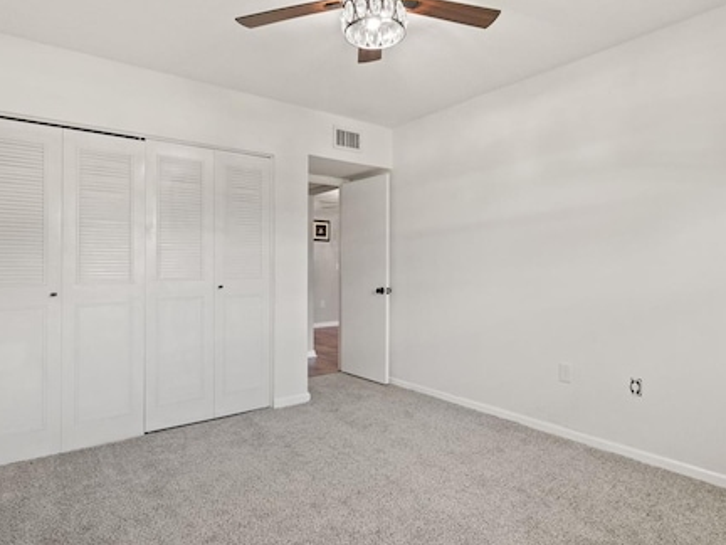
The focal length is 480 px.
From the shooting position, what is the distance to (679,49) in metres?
2.52

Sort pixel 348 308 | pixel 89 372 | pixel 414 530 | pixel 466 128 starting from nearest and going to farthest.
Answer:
pixel 414 530
pixel 89 372
pixel 466 128
pixel 348 308

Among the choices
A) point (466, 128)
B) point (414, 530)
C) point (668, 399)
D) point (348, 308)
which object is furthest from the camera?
point (348, 308)

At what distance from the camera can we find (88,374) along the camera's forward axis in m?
3.28

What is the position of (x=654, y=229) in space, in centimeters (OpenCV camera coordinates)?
(169, -25, 265)

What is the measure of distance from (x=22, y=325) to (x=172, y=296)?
84cm

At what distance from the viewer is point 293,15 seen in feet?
7.08

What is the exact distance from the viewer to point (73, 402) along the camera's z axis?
3.22m

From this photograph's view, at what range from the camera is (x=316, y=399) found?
4210 millimetres

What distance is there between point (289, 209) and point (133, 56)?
1492 millimetres

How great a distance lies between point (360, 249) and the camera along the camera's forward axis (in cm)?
494

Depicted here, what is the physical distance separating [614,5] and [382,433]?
9.54 ft

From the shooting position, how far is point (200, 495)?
2534 mm

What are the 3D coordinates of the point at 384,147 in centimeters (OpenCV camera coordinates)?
(22, -121, 463)

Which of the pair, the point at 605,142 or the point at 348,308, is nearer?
the point at 605,142

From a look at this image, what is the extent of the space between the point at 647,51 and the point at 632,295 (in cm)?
144

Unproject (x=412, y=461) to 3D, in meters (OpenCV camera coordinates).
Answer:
(0.30, 1.11, 2.85)

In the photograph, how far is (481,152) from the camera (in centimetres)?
375

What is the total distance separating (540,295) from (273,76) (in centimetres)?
244

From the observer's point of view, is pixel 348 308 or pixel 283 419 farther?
pixel 348 308

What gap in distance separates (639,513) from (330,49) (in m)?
3.04

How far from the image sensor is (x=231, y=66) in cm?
332
